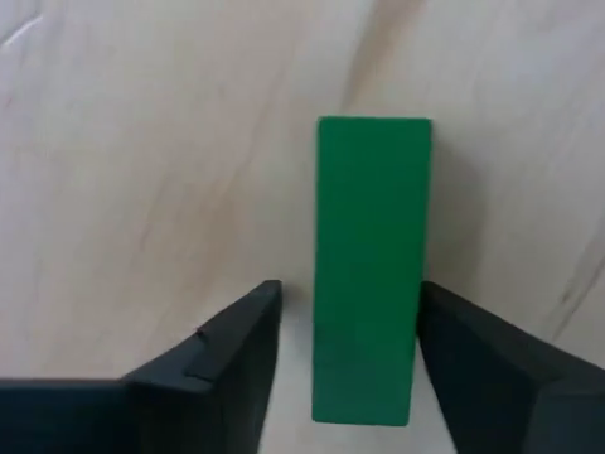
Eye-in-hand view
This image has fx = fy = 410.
Q1. How far from the camera would you say the green bar near x=372, y=254 is?
A1. 88 mm

Q2. Is the spot at pixel x=427, y=431 at less than 200 mm from the camera? Yes or no?
A2. yes

Q3. camera to the spot at pixel x=538, y=101 longer than camera to the spot at pixel x=14, y=275? Yes or no?
A3. no

Q4. what's the real distance the spot at pixel x=584, y=367 to the green bar near x=372, y=254
A4. 42 mm

Q5. Tell me how far it is between the spot at pixel x=14, y=275 and the spot at pixel x=324, y=157.
A5. 97 mm

Q6. Depth to the spot at pixel x=242, y=352, please.
A6. 69 mm

